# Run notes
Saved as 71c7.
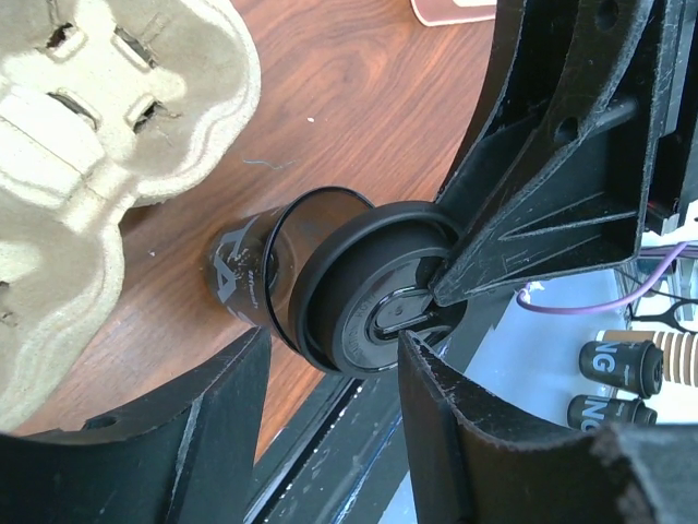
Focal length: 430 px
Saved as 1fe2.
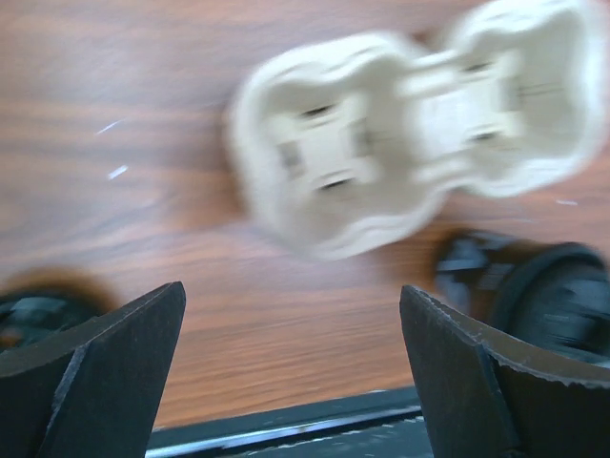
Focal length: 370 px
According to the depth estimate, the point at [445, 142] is 0.195 m from the camera.
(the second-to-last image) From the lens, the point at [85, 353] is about 0.220 m away.
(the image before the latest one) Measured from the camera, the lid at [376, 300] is 0.168 m away.
